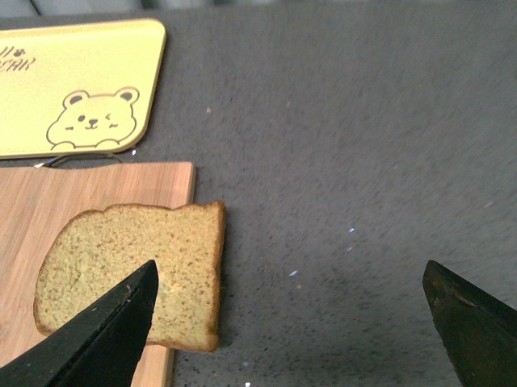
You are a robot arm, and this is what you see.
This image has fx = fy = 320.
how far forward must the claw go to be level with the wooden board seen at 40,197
around 188 mm

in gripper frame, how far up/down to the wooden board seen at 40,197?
84 mm down

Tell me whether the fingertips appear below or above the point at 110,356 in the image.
above

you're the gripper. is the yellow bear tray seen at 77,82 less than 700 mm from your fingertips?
yep

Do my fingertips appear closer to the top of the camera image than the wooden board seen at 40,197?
nope

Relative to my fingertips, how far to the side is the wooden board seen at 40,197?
218 mm to the left

